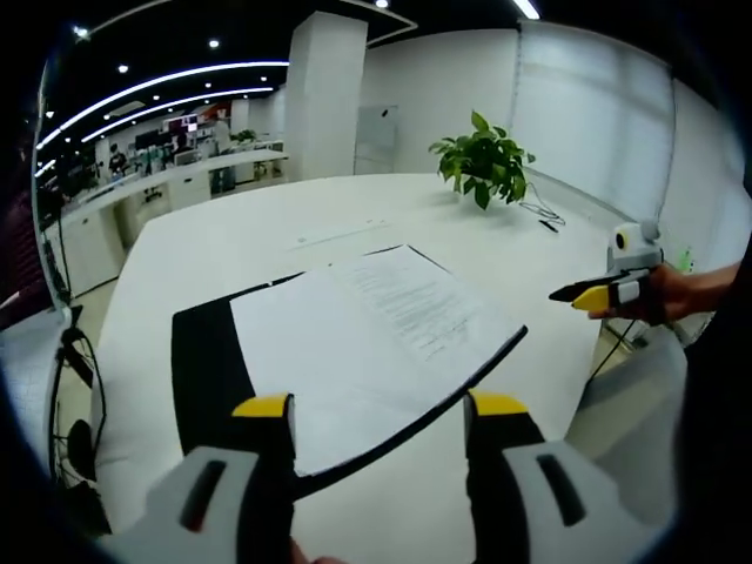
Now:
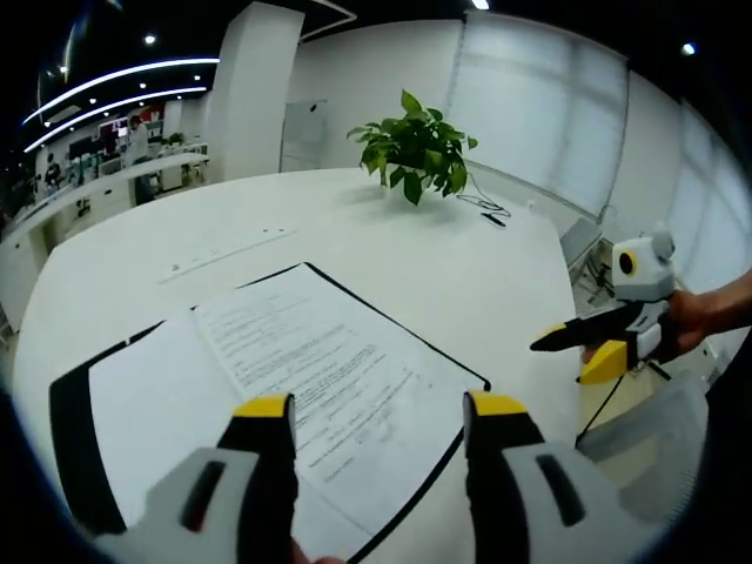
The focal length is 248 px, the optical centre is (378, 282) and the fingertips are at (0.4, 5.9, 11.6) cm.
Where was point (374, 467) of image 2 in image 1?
[455, 353]
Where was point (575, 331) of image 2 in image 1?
[580, 287]
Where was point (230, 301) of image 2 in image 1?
[358, 262]
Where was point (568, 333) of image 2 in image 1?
[576, 288]
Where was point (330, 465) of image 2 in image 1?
[430, 349]
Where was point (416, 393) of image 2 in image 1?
[481, 321]
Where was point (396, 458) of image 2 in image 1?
[468, 351]
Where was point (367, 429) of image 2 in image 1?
[452, 335]
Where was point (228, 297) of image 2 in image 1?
[356, 260]
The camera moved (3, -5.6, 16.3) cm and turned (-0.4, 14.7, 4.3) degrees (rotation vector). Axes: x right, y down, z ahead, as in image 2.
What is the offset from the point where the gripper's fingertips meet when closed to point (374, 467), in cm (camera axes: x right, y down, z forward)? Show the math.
Same point in image 1: (455, 353)
Lens distortion: too large to triangulate
Depth by eye ~ 15.1 cm
Right of the camera ~ -0.4 cm
Down from the camera ~ 14.1 cm
Offset = (right, down, depth) - fingertips = (-0.4, 14.1, 15.1) - (0.4, 5.9, 11.6) = (-0.8, 8.2, 3.5) cm
If I closed now, would that point be between the fingertips? no
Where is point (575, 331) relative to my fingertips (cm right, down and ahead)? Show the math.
Same point in image 1: (580, 287)
Lens distortion: too large to triangulate
Depth by eye ~ 20.2 cm
Right of the camera ~ 21.2 cm
Down from the camera ~ 5.4 cm
Offset = (right, down, depth) - fingertips = (21.2, 5.4, 20.2) - (0.4, 5.9, 11.6) = (20.8, -0.5, 8.6) cm
If I closed now, would that point be between the fingertips? no
